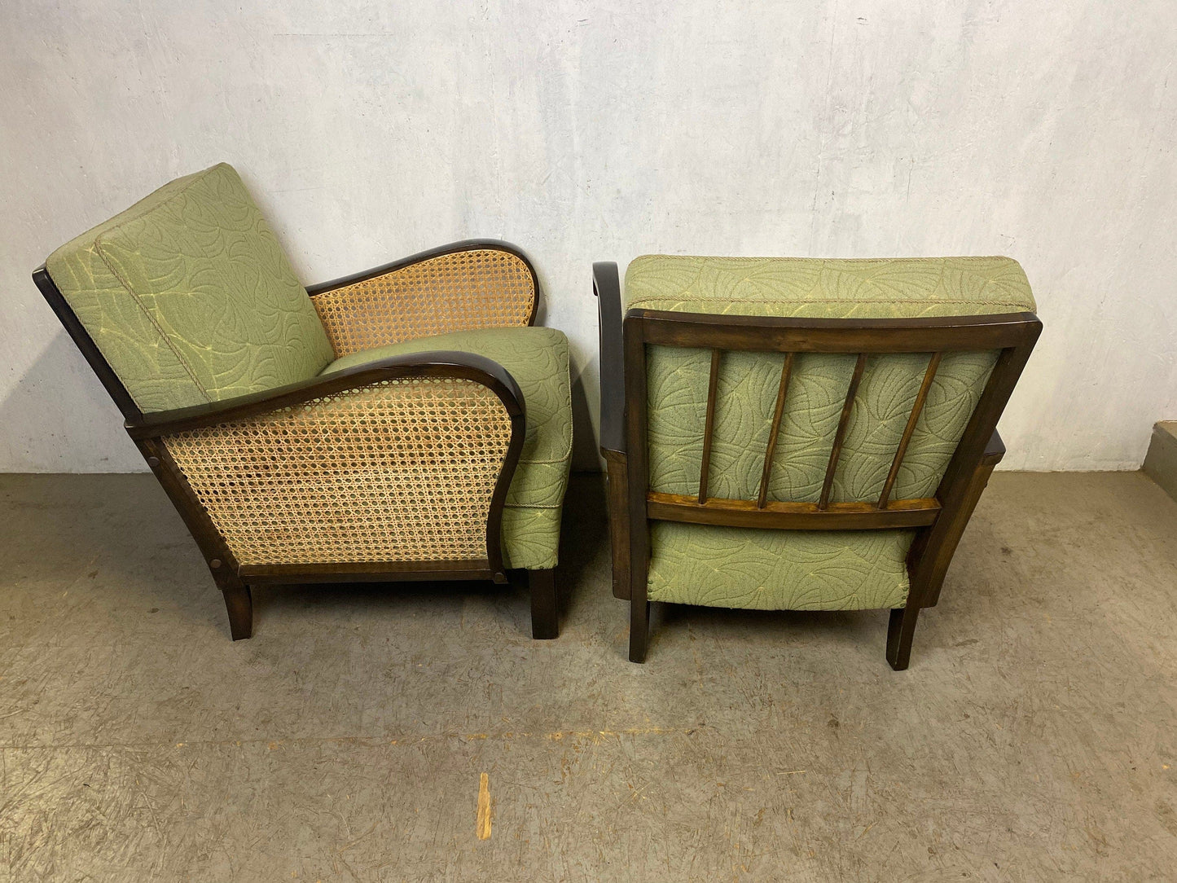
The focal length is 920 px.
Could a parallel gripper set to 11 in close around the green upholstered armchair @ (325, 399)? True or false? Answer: false
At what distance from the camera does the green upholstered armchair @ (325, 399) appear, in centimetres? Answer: Maybe 123.6 cm.
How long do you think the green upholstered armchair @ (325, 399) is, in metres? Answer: 0.800 m end to end.
